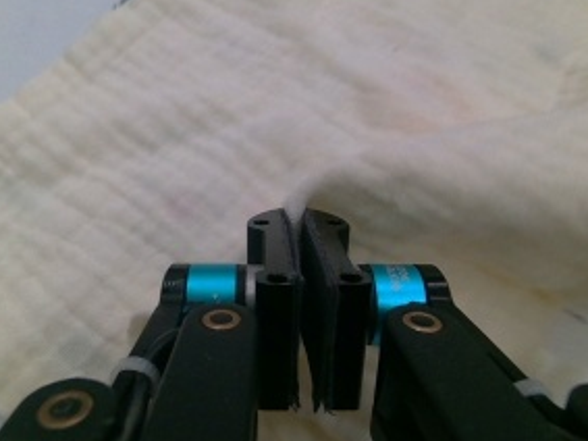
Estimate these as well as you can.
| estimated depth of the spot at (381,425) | 7.4cm |
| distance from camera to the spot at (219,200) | 13.9cm |
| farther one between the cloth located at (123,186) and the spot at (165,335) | The cloth located at (123,186) |
